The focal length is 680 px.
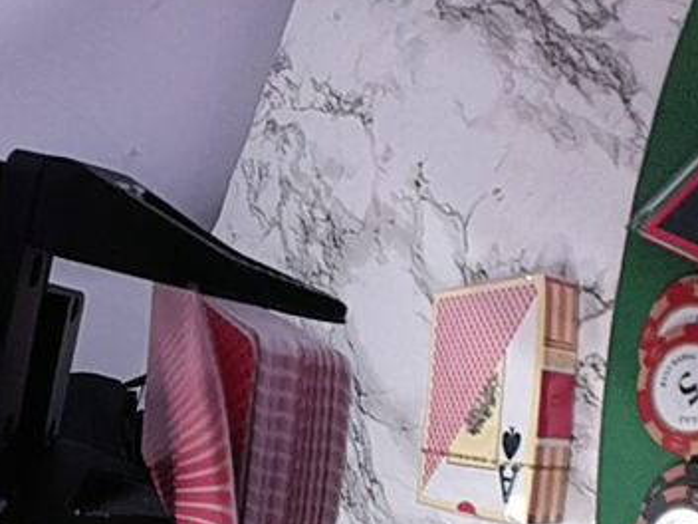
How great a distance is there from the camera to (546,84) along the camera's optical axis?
285 millimetres

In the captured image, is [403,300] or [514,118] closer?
[514,118]

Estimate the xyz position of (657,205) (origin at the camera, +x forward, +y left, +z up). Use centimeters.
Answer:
(21.7, -10.5, 2.0)

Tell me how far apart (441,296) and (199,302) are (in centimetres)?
16.0

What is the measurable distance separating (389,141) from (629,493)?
236 millimetres

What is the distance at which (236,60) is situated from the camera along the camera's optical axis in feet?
1.930

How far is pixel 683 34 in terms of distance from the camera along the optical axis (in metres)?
0.224

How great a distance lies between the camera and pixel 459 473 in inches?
10.22

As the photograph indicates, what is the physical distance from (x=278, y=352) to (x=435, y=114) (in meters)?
0.258

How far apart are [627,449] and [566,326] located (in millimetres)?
51

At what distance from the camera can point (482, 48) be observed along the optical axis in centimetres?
32.6

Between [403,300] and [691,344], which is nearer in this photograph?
[691,344]

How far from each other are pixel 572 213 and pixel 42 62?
1.465 feet

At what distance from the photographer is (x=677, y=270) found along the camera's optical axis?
215 mm

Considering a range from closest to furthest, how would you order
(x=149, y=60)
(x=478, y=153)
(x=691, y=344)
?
(x=691, y=344)
(x=478, y=153)
(x=149, y=60)

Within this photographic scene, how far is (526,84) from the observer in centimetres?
29.6

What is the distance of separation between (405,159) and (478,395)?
15.4 cm

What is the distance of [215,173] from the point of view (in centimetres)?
63.2

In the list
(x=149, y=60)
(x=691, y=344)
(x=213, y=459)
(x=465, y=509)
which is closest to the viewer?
(x=213, y=459)

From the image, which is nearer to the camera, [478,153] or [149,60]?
[478,153]

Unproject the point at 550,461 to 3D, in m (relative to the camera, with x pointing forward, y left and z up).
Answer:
(0.234, -0.075, -0.070)

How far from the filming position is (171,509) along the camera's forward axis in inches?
6.40

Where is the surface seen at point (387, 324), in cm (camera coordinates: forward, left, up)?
(35.6, -2.0, -3.2)
